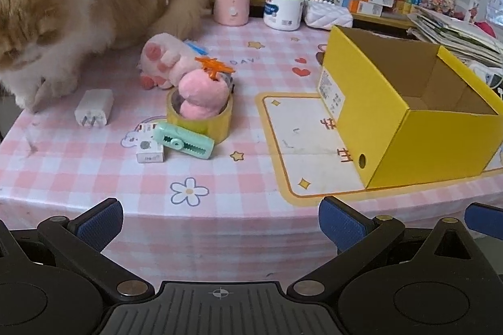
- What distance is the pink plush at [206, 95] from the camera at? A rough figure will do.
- about 36 cm
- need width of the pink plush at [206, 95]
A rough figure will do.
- about 6 cm
